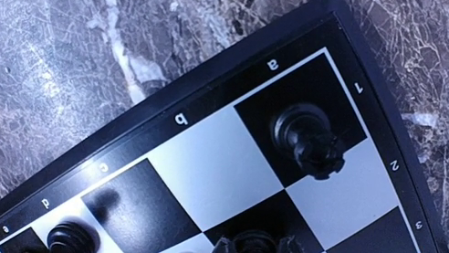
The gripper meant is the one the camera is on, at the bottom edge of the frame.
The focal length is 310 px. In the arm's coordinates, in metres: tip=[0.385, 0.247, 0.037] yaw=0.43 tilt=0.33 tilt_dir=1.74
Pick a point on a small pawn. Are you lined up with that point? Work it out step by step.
Small pawn: at (255, 245)
Spot straight below the gripper: (252, 218)
Offset right in the image ≈ -0.001 m
Offset up in the image ≈ 0.003 m
Image right, in the arm's axes = (cos(yaw), sin(yaw)) = (cos(0.43), sin(0.43)) = (0.909, 0.417)
Image up, in the arm's axes = (-sin(yaw), cos(yaw)) = (-0.417, 0.909)
Move = offset right · image right + offset up · image up = -0.001 · (0.909, 0.417) + 0.003 · (-0.417, 0.909) = (-0.002, 0.002) m
New position = tip + move = (0.385, 0.247) + (-0.002, 0.002) = (0.383, 0.249) m
Length of the move = √((-0.002)² + 0.002²) = 0.003 m
Lined up (within 0.02 m)? 0.003 < 0.02, so yes
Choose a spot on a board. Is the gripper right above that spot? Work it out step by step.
Board: at (188, 170)
Spot straight below the gripper: (252, 218)
Offset right in the image ≈ -0.021 m
Offset up in the image ≈ 0.028 m
Image right, in the arm's axes = (cos(yaw), sin(yaw)) = (cos(0.43), sin(0.43)) = (0.909, 0.417)
Image up, in the arm's axes = (-sin(yaw), cos(yaw)) = (-0.417, 0.909)
Move = offset right · image right + offset up · image up = -0.021 · (0.909, 0.417) + 0.028 · (-0.417, 0.909) = (-0.031, 0.017) m
New position = tip + move = (0.385, 0.247) + (-0.031, 0.017) = (0.354, 0.264) m
Length of the move = √((-0.031)² + 0.017²) = 0.035 m
Lined up (within 0.02 m)? 0.035 ≥ 0.02, so no
